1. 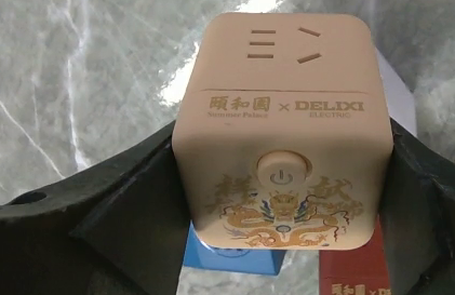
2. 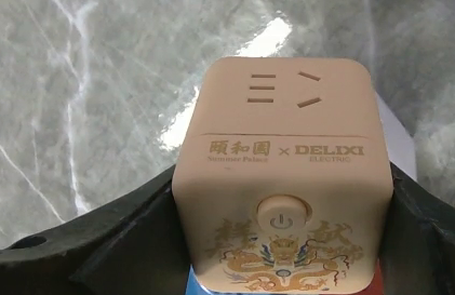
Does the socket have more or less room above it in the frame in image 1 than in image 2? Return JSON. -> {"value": "less"}
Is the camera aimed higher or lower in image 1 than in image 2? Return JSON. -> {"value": "lower"}
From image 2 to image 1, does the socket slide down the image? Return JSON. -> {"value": "no"}
